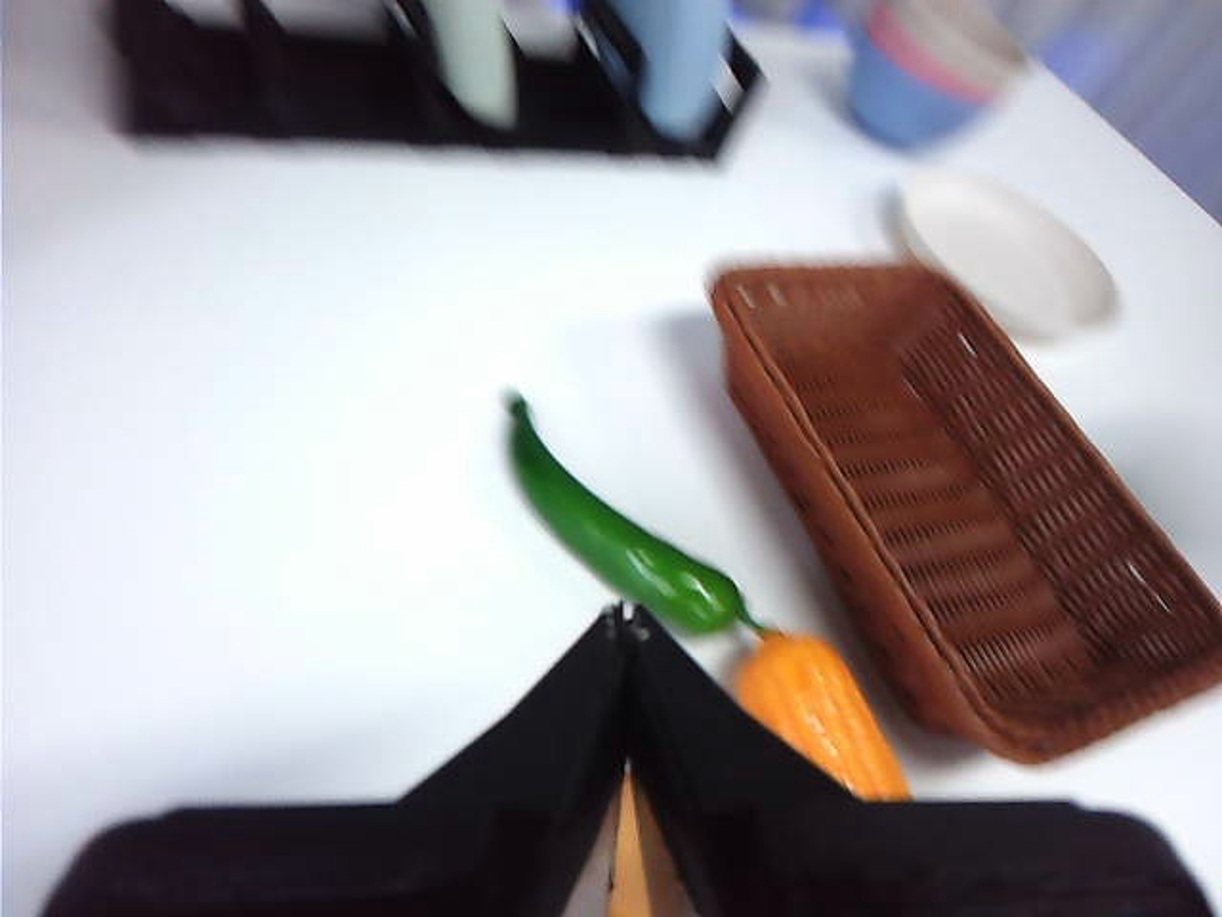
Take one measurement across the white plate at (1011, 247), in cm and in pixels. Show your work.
Real size ≈ 18.7 cm
Edges: (905, 180), (1096, 323)
Size in the image = √((1096 - 905)² + (323 - 180)²) = 239 px
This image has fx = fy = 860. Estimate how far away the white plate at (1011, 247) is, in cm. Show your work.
Distance = focal length · real size / size in the image = 860 · 18.7 / 239 = 67.3 cm
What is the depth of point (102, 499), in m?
0.344
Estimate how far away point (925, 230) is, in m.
0.700
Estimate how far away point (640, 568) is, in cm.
38.1
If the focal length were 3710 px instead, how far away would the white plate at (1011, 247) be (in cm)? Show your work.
Distance = focal length · real size / size in the image = 3710 · 18.7 / 239 = 290.3 cm
